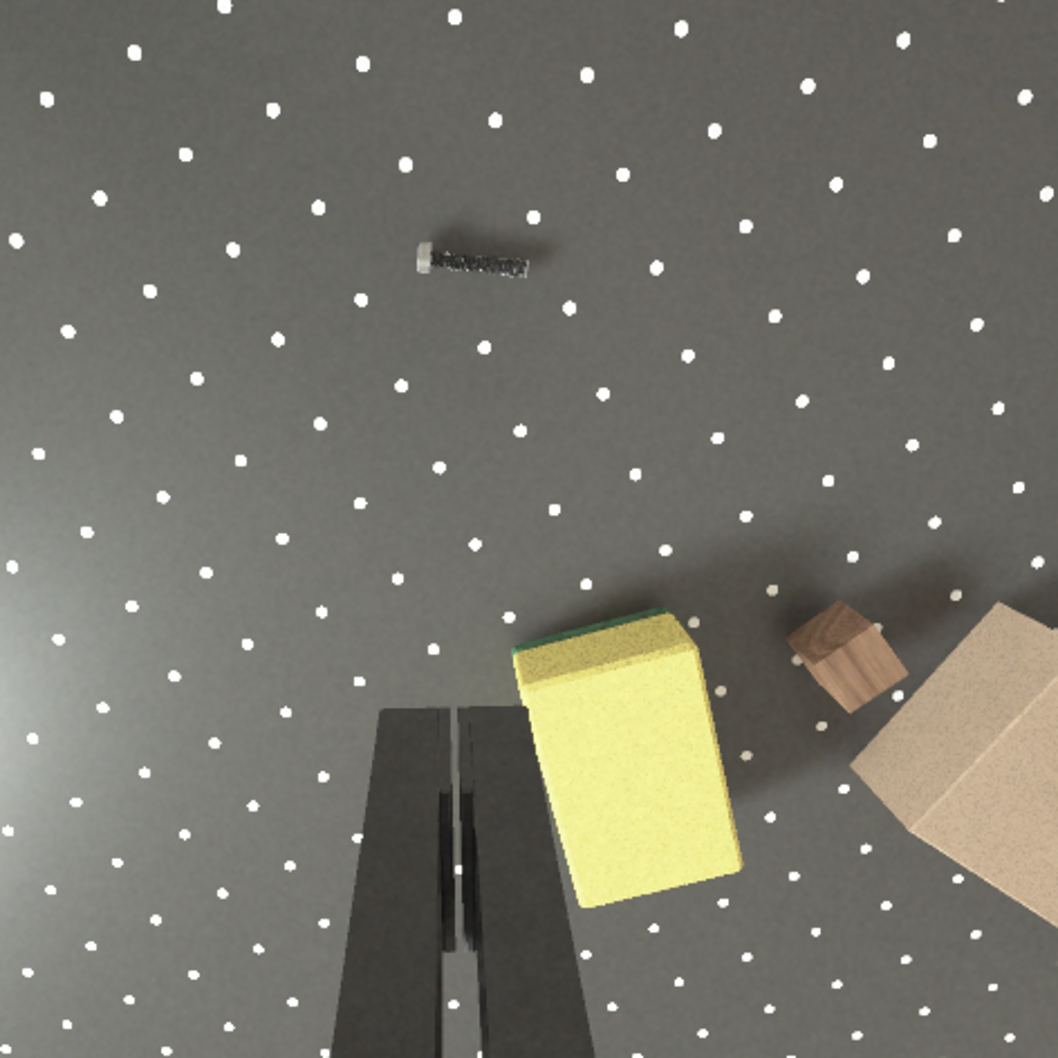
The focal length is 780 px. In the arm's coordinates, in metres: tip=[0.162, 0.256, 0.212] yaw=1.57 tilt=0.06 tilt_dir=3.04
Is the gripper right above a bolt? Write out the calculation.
Bolt: at (469, 263)
Going straight down, the gripper lands at: (445, 490)
Offset right in the picture ≈ 0.009 m
Offset up in the picture ≈ 0.077 m
Picture right, in the arm's axes = (cos(yaw), sin(yaw)) = (cos(1.57), sin(1.57)) = (0.001, 1.000)
Picture up, in the arm's axes = (-sin(yaw), cos(yaw)) = (-1.000, 0.001)
Move = offset right · picture right + offset up · picture up = 0.009 · (0.001, 1.000) + 0.077 · (-1.000, 0.001) = (-0.077, 0.009) m
Target = tip + move = (0.162, 0.256) + (-0.077, 0.009) = (0.085, 0.265) m
Distance to move = √((-0.077)² + 0.009²) = 0.078 m
Lined up (within 0.02 m)? 0.078 ≥ 0.02, so no
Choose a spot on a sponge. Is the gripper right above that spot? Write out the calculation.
Sponge: at (628, 756)
Going straight down, the gripper lands at: (445, 490)
Offset right in the picture ≈ 0.061 m
Offset up in the picture ≈ -0.087 m
Picture right, in the arm's axes = (cos(yaw), sin(yaw)) = (cos(1.57), sin(1.57)) = (0.001, 1.000)
Picture up, in the arm's axes = (-sin(yaw), cos(yaw)) = (-1.000, 0.001)
Move = offset right · picture right + offset up · picture up = 0.061 · (0.001, 1.000) + (-0.087) · (-1.000, 0.001) = (0.087, 0.061) m
Target = tip + move = (0.162, 0.256) + (0.087, 0.061) = (0.249, 0.317) m
Distance to move = √(0.087² + 0.061²) = 0.106 m
Lined up (within 0.02 m)? 0.106 ≥ 0.02, so no
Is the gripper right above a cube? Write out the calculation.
Cube: at (846, 655)
Going straight down, the gripper lands at: (445, 490)
Offset right in the picture ≈ 0.140 m
Offset up in the picture ≈ -0.057 m
Picture right, in the arm's axes = (cos(yaw), sin(yaw)) = (cos(1.57), sin(1.57)) = (0.001, 1.000)
Picture up, in the arm's axes = (-sin(yaw), cos(yaw)) = (-1.000, 0.001)
Move = offset right · picture right + offset up · picture up = 0.140 · (0.001, 1.000) + (-0.057) · (-1.000, 0.001) = (0.057, 0.140) m
Target = tip + move = (0.162, 0.256) + (0.057, 0.140) = (0.219, 0.396) m
Distance to move = √(0.057² + 0.140²) = 0.151 m
Lined up (within 0.02 m)? 0.151 ≥ 0.02, so no
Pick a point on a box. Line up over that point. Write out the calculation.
Box: at (1036, 774)
Going straight down, the gripper lands at: (445, 490)
Offset right in the picture ≈ 0.201 m
Offset up in the picture ≈ -0.094 m
Picture right, in the arm's axes = (cos(yaw), sin(yaw)) = (cos(1.57), sin(1.57)) = (0.001, 1.000)
Picture up, in the arm's axes = (-sin(yaw), cos(yaw)) = (-1.000, 0.001)
Move = offset right · picture right + offset up · picture up = 0.201 · (0.001, 1.000) + (-0.094) · (-1.000, 0.001) = (0.094, 0.201) m
Target = tip + move = (0.162, 0.256) + (0.094, 0.201) = (0.256, 0.457) m
Distance to move = √(0.094² + 0.201²) = 0.222 m
Lined up before the move (within 0.02 m)? 0.222 ≥ 0.02, so no
